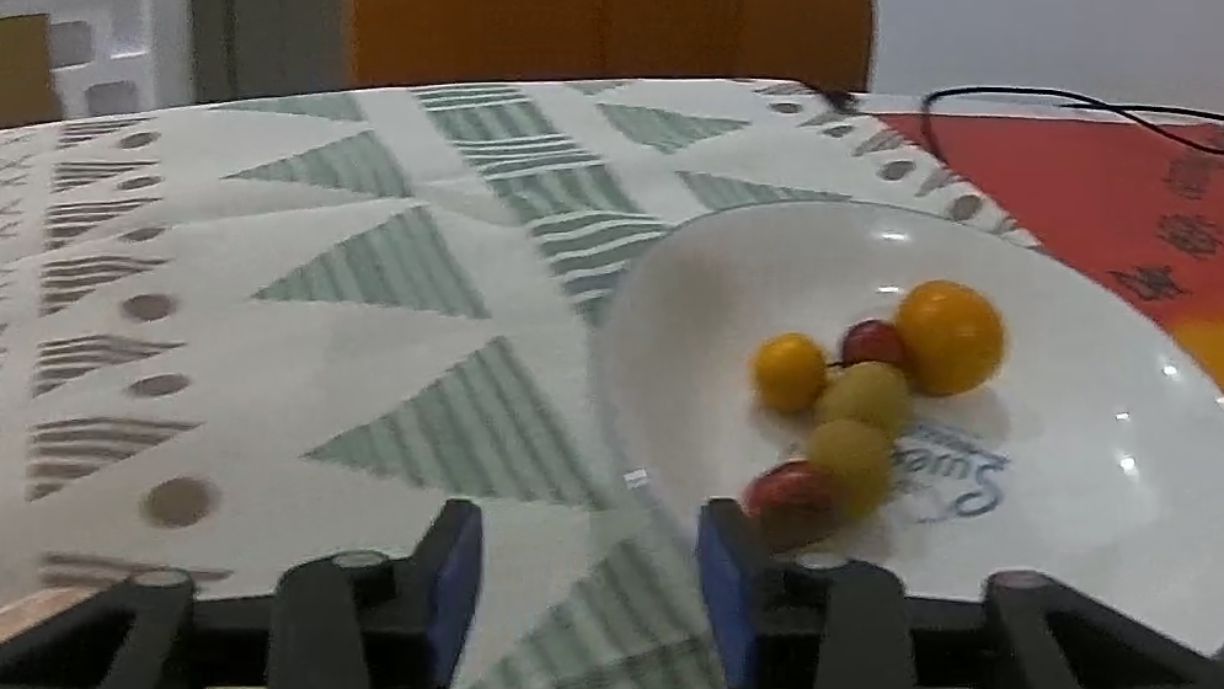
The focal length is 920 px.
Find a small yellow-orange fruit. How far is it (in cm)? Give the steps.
Pixel: (789, 369)
Edges: (771, 410), (803, 335)
Size in pixels = √((803 - 771)² + (410 - 335)²) = 82 px
Actual size ≈ 2.4 cm
Depth = focal length × actual size / size in pixels = 920 × 2.4 / 82 = 26.9 cm
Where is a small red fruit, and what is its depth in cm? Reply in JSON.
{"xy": [872, 340], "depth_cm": 27.1}
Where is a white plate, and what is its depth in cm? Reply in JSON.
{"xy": [1155, 503], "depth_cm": 23.6}
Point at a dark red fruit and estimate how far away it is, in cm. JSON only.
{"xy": [792, 492], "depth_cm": 21.9}
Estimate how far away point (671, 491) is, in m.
0.20
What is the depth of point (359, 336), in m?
0.28
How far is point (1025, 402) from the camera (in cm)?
28.5
